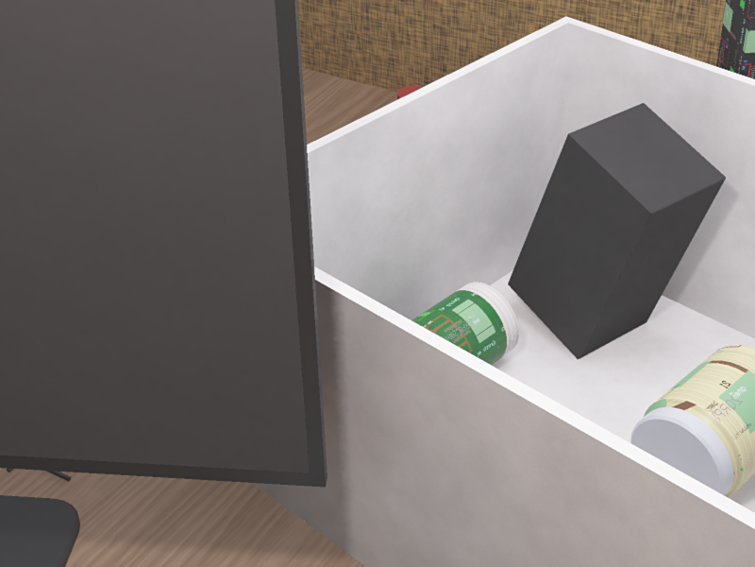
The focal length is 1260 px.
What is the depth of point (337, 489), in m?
0.83
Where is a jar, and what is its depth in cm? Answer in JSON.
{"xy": [707, 421], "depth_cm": 84.2}
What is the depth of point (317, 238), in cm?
90.8
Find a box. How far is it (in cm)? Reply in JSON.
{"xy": [612, 228], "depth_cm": 92.6}
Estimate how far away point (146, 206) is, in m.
0.64
